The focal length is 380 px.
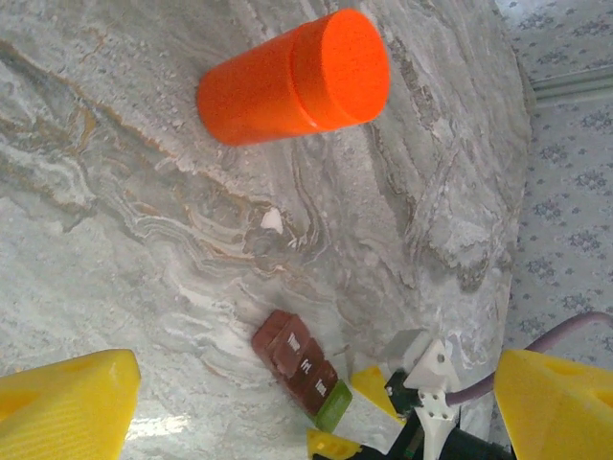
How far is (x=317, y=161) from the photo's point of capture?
0.313 metres

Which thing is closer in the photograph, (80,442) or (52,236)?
(80,442)

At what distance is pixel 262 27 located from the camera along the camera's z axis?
0.266m

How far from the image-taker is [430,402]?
0.730ft

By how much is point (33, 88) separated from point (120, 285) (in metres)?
0.106

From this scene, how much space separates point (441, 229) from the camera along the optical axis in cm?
47.9

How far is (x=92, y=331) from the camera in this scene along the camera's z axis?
0.200m

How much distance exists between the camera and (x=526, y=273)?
0.734 meters

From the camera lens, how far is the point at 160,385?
228mm

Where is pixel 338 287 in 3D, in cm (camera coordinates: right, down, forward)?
(2.5, 5.2, 34.3)

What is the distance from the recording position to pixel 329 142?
1.058ft

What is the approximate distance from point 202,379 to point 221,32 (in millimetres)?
229

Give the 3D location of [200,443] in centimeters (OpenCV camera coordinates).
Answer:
(-7.4, 14.3, 25.0)

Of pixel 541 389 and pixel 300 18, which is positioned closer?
pixel 541 389

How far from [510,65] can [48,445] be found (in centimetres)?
74.3

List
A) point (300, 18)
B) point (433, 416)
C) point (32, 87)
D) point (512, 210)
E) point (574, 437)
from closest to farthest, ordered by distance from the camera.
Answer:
point (574, 437)
point (32, 87)
point (433, 416)
point (300, 18)
point (512, 210)

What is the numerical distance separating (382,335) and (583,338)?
484 millimetres
